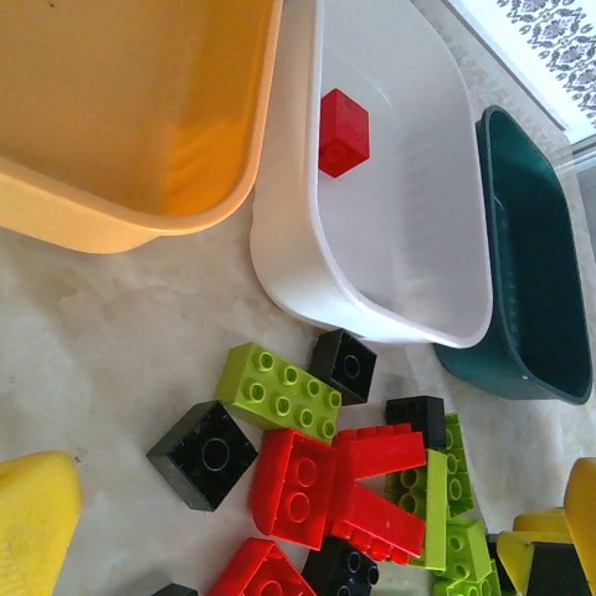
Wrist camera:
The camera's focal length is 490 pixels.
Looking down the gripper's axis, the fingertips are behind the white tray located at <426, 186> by 305 millimeters.
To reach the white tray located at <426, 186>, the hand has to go right.
